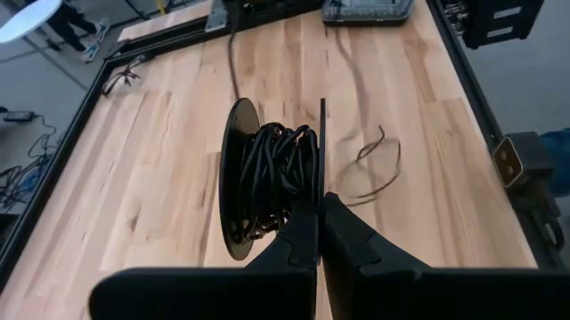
Question: Report the depth value at the point at column 256, row 229. [cm]
Answer: About 12.3 cm.

Question: What's nearer the camera in this picture, the point at column 525, row 235 or the black spool seen at column 266, row 188?
Answer: The black spool seen at column 266, row 188.

Question: Say which is nearer to the lens: the point at column 181, row 113 or the point at column 408, row 132.
Answer: The point at column 408, row 132.

Question: What is the depth value of the point at column 200, row 230 in cm?
Answer: About 40.1 cm.

Question: What's the camera's distance to the point at column 549, row 166 in cm?
Answer: About 26.2 cm.

Question: Tell me the distance between the camera and the point at column 81, row 182. [cm]
Answer: About 53.2 cm.

